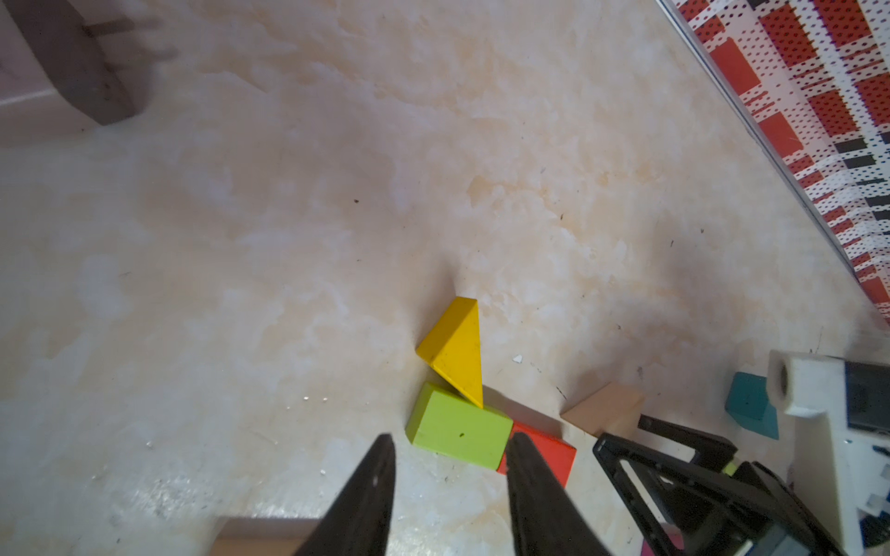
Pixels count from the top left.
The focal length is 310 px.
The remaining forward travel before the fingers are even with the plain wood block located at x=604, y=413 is 9.3 cm.
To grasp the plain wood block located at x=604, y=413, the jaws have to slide right.
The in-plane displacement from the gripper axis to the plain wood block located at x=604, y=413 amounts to 10.9 cm right and 9.4 cm down.
